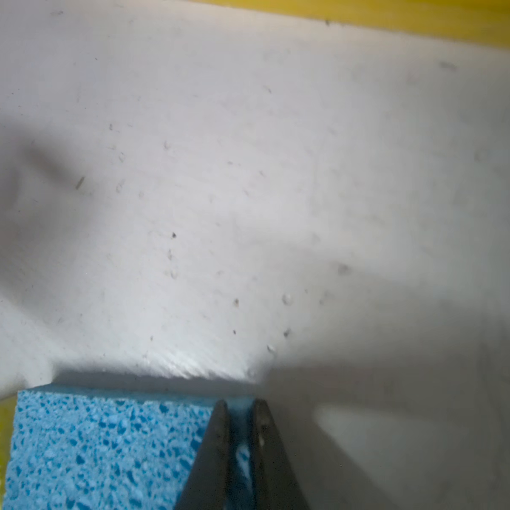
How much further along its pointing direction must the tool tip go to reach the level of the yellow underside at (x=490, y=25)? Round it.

Around 4 centimetres

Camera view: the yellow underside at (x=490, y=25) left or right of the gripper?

Right

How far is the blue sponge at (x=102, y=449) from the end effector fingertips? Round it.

Around 6 centimetres

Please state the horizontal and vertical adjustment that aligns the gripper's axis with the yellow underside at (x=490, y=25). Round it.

7 centimetres right / 10 centimetres up

